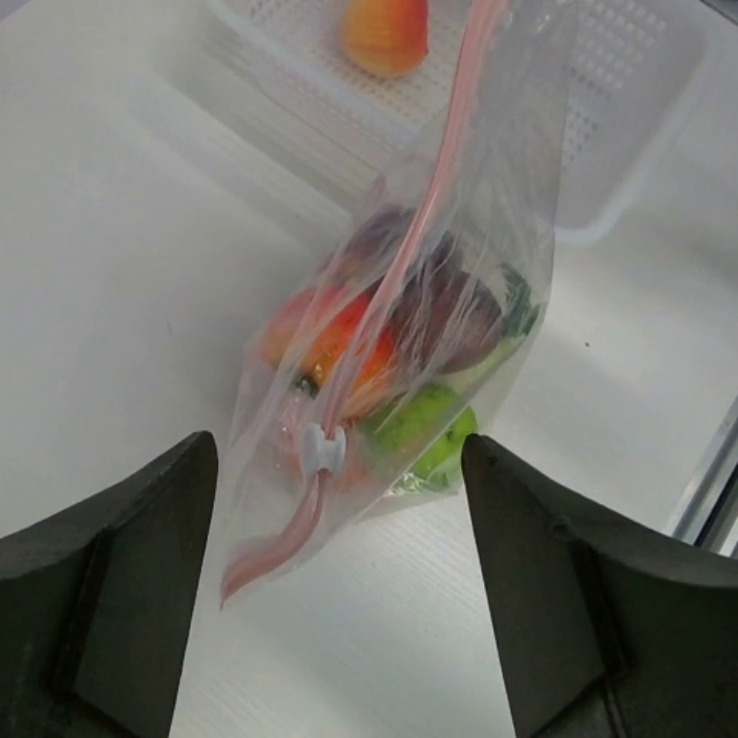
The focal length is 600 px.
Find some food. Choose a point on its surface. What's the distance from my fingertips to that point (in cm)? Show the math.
Where the fingertips would meet: pixel (343, 452), depth ≈ 14.9 cm
Food: pixel (382, 31), depth ≈ 48.1 cm
Forward = object depth - fingertip depth = 48.1 - 14.9 = 33.2 cm
Right of the fingertips ≈ 2.7 cm
Down from the fingertips ≈ -29.7 cm
Straight-line distance = √(forward² + right² + down²) = √(33.2² + 2.7² + (-29.7)²) = 44.6 cm
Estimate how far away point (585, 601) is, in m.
0.08
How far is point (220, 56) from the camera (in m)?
0.54
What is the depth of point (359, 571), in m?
0.42
